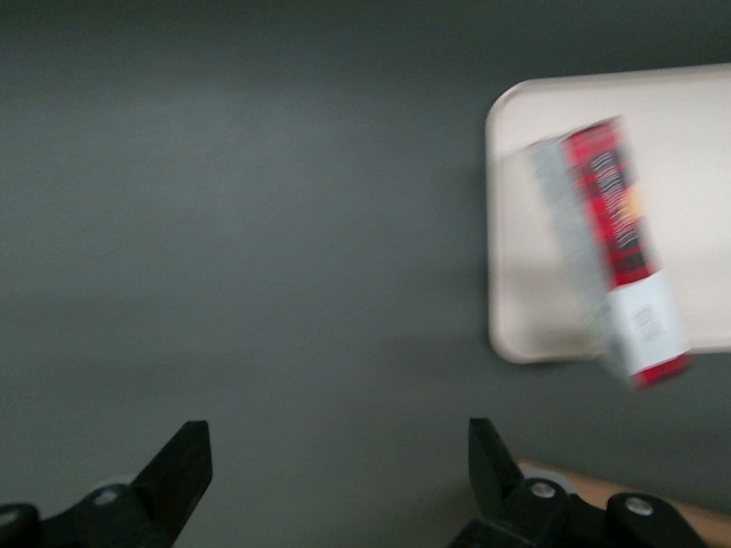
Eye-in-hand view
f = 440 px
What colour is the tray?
Off-white

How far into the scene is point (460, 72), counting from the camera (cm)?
40.8 cm.

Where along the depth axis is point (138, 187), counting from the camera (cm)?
43.7 cm.

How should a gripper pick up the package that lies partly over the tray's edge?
Grip it gently across its narrow width so the packaging isn't crushed.

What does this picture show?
A blurry red, white and grey package lies over the edge of a pale tray on a dark grey surface, with black gripper fingers at the bottom of the view.

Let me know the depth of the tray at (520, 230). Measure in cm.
43.4 cm.

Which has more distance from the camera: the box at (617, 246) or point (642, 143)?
Point (642, 143).

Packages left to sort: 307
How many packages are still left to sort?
307 packages

